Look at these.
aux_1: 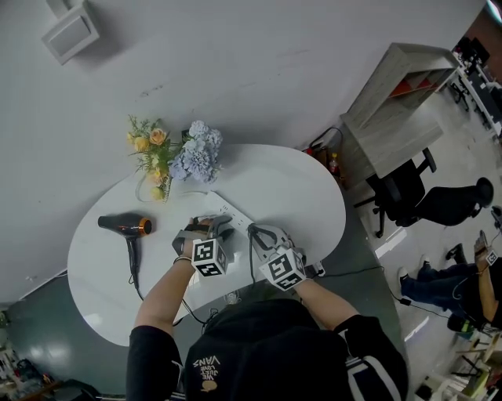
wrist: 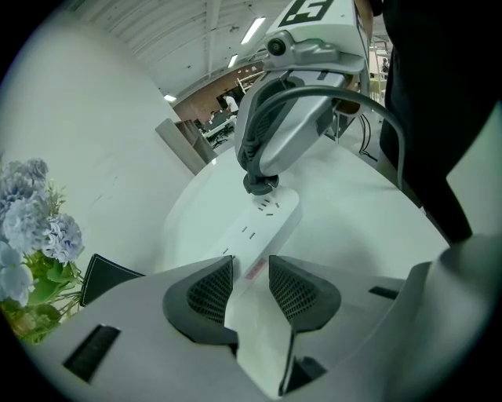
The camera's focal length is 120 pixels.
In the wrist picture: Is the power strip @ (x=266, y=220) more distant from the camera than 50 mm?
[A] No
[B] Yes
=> B
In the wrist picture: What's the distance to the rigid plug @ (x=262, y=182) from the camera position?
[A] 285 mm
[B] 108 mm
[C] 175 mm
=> B
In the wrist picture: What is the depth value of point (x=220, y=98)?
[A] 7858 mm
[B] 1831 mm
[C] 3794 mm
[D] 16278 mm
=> C
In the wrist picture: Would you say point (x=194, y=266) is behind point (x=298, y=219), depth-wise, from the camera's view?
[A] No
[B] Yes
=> A
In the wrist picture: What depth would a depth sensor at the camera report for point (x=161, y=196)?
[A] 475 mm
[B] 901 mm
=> A
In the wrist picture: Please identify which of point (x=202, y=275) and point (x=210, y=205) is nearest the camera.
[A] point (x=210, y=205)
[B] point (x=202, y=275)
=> B
